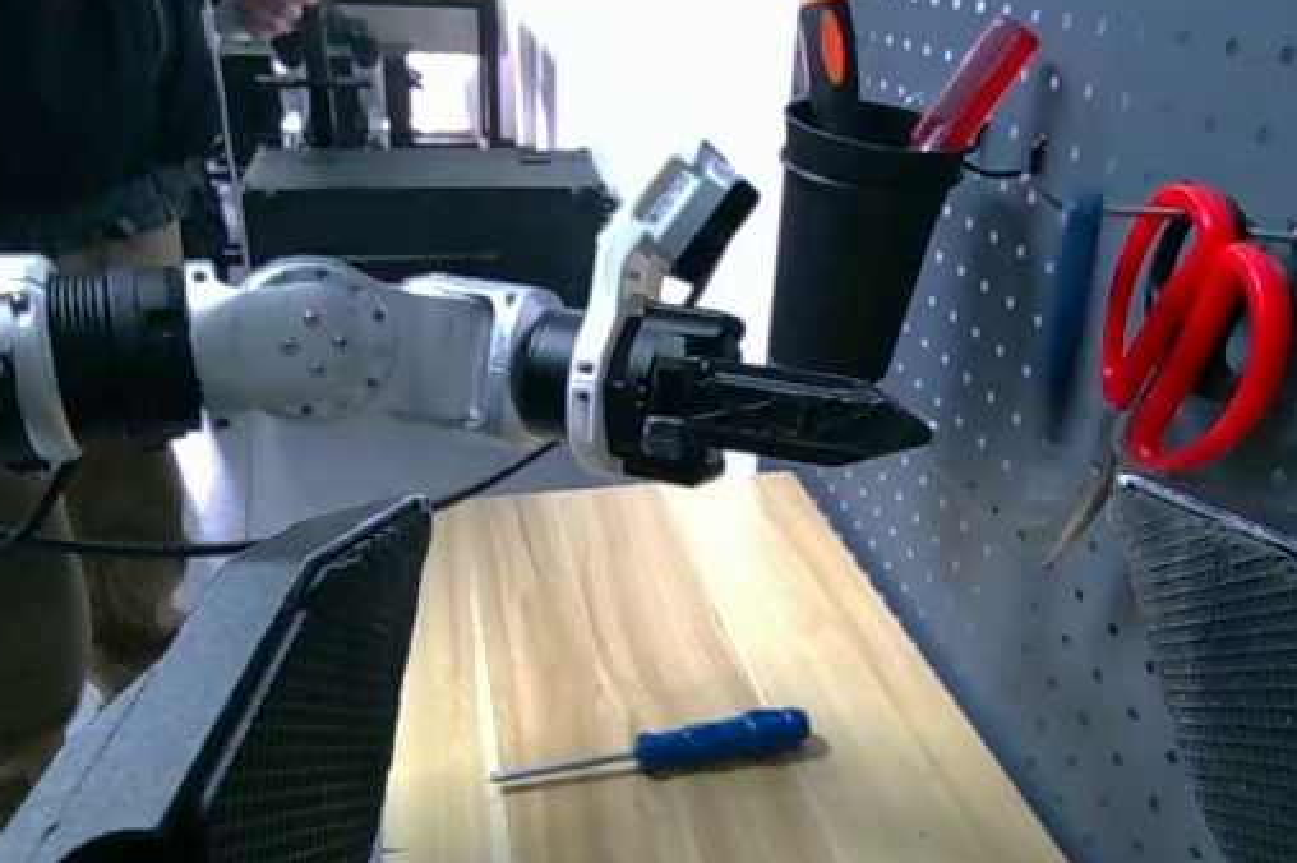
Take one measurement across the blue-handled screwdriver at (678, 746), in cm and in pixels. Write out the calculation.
True size: about 15.5 cm
Edge pixels: (491, 777), (811, 725)
Apparent size = sqrt((811 - 491)^2 + (777 - 725)^2) = 324 px
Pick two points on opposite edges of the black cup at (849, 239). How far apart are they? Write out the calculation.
True size: about 6.3 cm
Edge pixels: (783, 234), (928, 245)
Apparent size = sqrt((928 - 783)^2 + (245 - 234)^2) = 145 px
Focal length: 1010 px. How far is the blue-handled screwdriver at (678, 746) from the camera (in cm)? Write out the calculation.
Depth = focal length * true size / apparent size = 1010 * 15.5 / 324 = 48.3 cm
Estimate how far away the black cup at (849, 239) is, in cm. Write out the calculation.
Depth = focal length * true size / apparent size = 1010 * 6.3 / 145 = 43.9 cm
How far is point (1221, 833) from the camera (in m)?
0.087
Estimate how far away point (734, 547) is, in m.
0.659
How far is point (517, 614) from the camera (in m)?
0.596
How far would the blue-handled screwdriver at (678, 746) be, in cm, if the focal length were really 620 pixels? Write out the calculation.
Depth = focal length * true size / apparent size = 620 * 15.5 / 324 = 29.7 cm
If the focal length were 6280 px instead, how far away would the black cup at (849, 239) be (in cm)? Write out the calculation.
Depth = focal length * true size / apparent size = 6280 * 6.3 / 145 = 272.9 cm
